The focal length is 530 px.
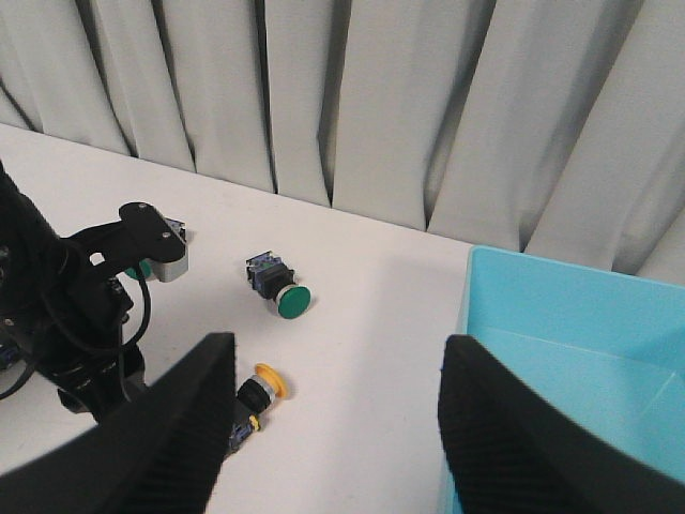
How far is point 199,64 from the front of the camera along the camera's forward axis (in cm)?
59.4

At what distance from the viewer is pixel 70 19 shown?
1.987 ft

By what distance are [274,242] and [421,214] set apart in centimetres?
18.2

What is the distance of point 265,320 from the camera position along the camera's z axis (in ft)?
1.79

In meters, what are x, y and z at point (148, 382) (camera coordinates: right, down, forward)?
(-0.173, 0.125, 0.482)

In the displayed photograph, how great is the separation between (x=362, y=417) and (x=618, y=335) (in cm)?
26.0

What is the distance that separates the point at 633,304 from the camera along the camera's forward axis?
19.13 inches

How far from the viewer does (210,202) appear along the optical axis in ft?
2.24

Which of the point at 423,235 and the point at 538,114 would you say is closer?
the point at 538,114

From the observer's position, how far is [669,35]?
1.384 ft

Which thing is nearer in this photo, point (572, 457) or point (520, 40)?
point (572, 457)

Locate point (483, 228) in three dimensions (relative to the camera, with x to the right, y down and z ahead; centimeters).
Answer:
(17.2, -1.9, 62.8)

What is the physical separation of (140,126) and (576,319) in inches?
22.35

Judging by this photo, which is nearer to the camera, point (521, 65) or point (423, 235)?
point (521, 65)

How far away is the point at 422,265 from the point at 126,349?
0.36m

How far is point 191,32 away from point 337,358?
0.38 meters

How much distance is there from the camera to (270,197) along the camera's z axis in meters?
0.70

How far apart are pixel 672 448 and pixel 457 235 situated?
30.4 cm

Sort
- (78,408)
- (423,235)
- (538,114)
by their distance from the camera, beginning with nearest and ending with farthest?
1. (78,408)
2. (538,114)
3. (423,235)

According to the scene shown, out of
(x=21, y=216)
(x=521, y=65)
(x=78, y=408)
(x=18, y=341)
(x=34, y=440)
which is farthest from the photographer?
(x=521, y=65)

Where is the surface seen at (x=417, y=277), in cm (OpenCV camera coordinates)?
(9.0, 3.8, 60.4)

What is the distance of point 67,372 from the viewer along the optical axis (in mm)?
324

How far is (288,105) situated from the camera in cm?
58.1
